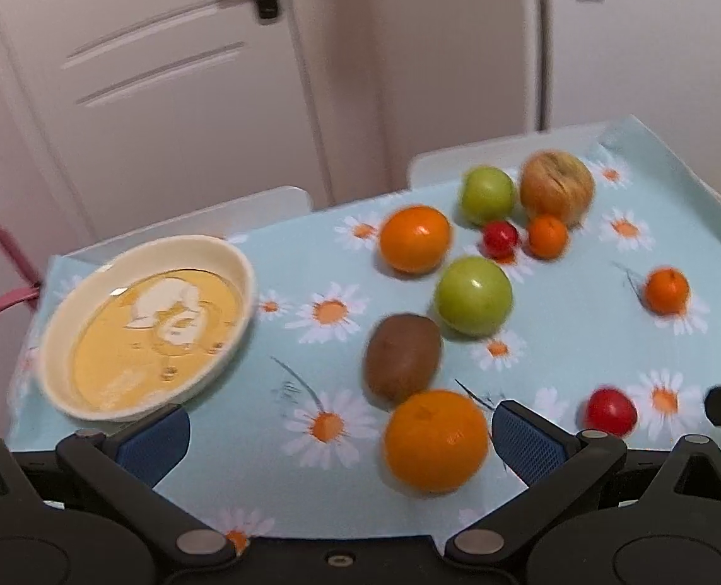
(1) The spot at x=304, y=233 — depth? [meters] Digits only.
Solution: 0.448
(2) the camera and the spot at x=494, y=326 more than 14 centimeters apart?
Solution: Yes
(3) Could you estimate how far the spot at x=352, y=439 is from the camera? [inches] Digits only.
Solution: 11.2
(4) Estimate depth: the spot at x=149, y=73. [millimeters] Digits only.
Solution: 1063
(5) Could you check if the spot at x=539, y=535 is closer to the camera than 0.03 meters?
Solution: No
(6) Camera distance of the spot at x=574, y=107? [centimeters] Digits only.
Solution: 53.2
